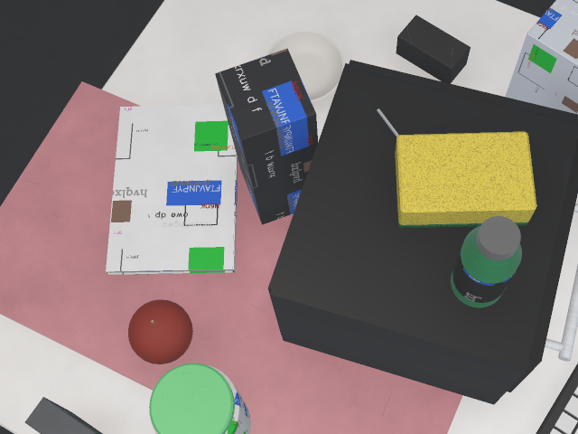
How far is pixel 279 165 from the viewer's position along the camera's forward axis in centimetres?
80.2

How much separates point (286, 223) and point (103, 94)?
276 mm

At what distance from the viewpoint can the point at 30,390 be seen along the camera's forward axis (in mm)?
868

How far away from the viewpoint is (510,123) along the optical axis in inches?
30.11

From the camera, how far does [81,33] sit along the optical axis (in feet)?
6.432

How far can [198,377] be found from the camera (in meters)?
0.734

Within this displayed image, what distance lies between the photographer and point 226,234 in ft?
2.969

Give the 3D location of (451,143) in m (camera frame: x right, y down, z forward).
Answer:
(0.139, -0.063, 0.719)

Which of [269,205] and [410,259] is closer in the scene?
[410,259]

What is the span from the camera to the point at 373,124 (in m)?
0.773

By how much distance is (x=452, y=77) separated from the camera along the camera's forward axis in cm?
96.3

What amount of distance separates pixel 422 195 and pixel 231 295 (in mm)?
274

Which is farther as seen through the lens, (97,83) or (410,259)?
(97,83)

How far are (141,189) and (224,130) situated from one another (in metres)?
0.115

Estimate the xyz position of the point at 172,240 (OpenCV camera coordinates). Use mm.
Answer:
(-125, 26, 906)

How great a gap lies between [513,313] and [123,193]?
45.0cm

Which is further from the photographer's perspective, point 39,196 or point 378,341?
point 39,196
